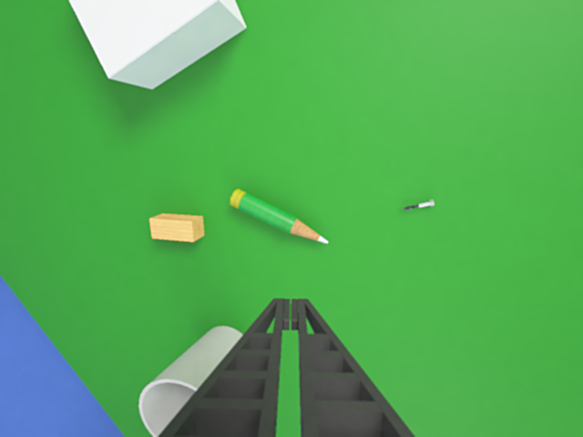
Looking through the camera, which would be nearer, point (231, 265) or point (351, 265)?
point (351, 265)

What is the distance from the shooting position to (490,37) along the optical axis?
0.20 metres

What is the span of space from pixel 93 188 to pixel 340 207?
257 millimetres

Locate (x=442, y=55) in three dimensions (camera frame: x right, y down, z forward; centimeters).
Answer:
(10.7, -11.6, 20.4)

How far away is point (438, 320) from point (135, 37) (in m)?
0.33

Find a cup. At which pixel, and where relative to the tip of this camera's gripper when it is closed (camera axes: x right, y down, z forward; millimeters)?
(186,373), offset (-85, 92, 120)

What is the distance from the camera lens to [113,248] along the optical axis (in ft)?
1.04

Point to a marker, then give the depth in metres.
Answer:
(272, 215), 0.247 metres

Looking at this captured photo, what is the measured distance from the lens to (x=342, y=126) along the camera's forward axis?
0.757ft

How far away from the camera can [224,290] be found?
11.69 inches

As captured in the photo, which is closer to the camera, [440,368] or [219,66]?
[219,66]

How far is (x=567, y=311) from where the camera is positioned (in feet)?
0.75

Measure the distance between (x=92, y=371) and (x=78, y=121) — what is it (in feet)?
1.03

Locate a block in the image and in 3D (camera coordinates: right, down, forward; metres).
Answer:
[177,227], at (-0.106, 0.008, 0.267)

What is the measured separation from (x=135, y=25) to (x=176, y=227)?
0.515 ft

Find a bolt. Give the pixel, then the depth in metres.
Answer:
[429,203], 0.227 metres

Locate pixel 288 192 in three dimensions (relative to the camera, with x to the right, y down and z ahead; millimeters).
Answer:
(-3, -23, 255)

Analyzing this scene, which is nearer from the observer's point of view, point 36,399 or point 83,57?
point 83,57

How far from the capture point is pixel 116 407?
0.38 m

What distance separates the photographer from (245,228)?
0.897ft

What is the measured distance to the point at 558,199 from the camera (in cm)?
21.0
